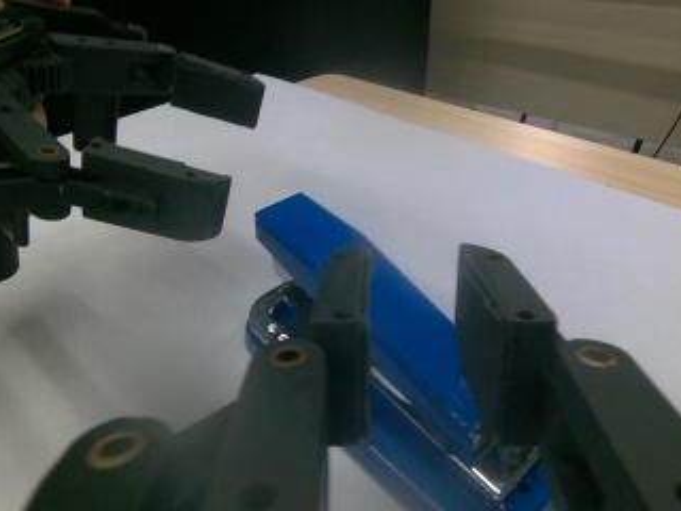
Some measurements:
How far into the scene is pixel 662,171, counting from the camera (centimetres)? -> 32.2 centimetres from the camera.
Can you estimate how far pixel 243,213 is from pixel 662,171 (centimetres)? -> Roughly 29.9 centimetres in a straight line.
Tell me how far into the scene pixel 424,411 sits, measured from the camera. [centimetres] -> It's roughly 13.7 centimetres from the lens.
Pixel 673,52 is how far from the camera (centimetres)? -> 105.8 centimetres or so.
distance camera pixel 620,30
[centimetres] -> Depth: 111.9 centimetres.
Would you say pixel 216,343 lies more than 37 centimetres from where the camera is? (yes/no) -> No
